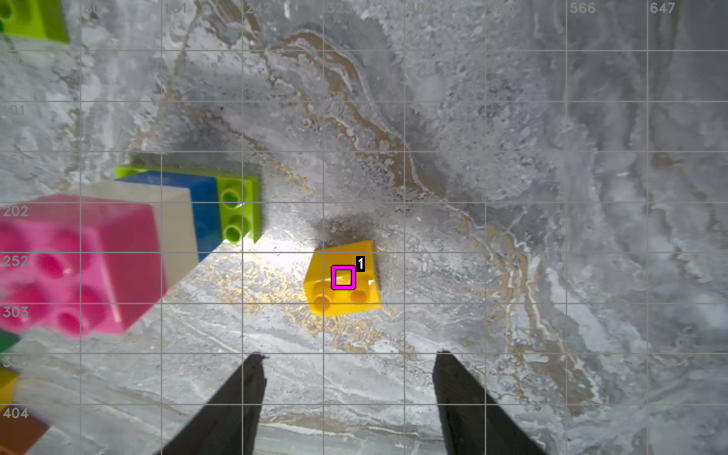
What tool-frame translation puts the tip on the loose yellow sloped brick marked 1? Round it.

Left by 0 inches, up by 1 inch, forward by 1 inch

